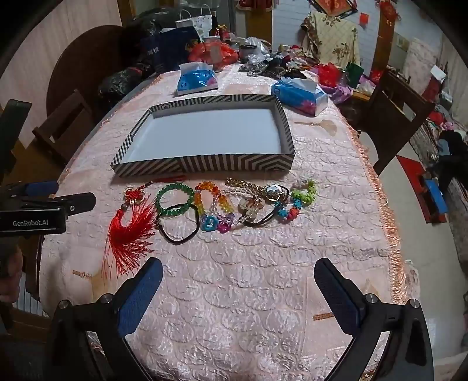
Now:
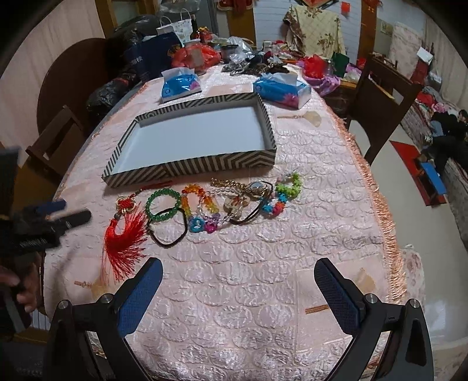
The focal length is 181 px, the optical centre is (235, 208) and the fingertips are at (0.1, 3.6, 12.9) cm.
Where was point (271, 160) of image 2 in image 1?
[288, 165]
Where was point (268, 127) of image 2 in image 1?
[286, 131]
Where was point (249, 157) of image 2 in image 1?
[267, 160]
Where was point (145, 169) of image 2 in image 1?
[158, 161]
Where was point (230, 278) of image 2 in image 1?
[241, 281]
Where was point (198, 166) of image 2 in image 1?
[214, 163]
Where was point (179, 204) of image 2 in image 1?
[191, 200]
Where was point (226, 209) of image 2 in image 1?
[240, 210]
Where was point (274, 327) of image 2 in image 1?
[282, 332]
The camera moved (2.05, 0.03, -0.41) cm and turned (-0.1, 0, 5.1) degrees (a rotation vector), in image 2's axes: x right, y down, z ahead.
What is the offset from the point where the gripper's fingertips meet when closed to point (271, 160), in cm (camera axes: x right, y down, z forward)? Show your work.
In image 1: (288, 165)
Lens distortion: too large to triangulate
Depth by eye ≈ 27.5 cm
Right of the camera ≈ 5.7 cm
Down from the camera ≈ -7.5 cm
Offset = (right, down, depth) - fingertips = (5.7, -7.5, 27.5) - (0.1, 3.6, 12.9) = (5.6, -11.1, 14.6) cm
If I closed now, would that point be between the fingertips? no
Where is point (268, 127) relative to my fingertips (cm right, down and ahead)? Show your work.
In image 1: (286, 131)
Lens distortion: too large to triangulate
Depth by eye ≈ 29.6 cm
Right of the camera ≈ 5.9 cm
Down from the camera ≈ -14.4 cm
Offset = (right, down, depth) - fingertips = (5.9, -14.4, 29.6) - (0.1, 3.6, 12.9) = (5.8, -18.0, 16.7) cm
If I closed now, would that point be between the fingertips? no
